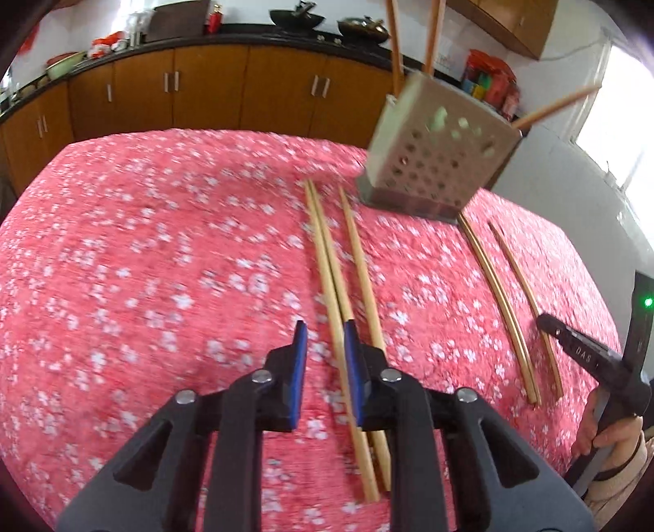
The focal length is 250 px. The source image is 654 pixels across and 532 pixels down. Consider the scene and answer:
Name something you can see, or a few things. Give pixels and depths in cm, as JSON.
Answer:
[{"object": "red floral tablecloth", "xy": [164, 254], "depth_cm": 15.3}, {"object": "perforated grey utensil holder", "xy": [440, 160], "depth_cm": 20.4}, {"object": "chopstick", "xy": [333, 270], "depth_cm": 17.7}]

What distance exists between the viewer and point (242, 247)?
175mm

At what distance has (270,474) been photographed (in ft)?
0.299

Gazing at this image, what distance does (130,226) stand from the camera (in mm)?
158

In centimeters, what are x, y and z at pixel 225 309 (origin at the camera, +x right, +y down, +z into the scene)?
(-6.1, 2.6, 14.3)

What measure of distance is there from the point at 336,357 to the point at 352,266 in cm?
7.5

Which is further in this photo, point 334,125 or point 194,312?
point 334,125

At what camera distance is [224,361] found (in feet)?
0.404

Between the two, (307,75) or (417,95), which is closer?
(417,95)

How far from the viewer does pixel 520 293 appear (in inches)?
9.17

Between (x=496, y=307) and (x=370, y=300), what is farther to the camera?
(x=496, y=307)

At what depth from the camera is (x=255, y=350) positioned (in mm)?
132

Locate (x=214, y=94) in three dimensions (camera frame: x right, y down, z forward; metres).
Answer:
(-0.550, -0.849, 0.930)

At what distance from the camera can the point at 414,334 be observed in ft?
0.542

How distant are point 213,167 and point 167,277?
5.50 inches

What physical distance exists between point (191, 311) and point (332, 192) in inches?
6.83

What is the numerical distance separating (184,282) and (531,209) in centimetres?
203.5

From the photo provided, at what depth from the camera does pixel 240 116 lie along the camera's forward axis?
1068mm
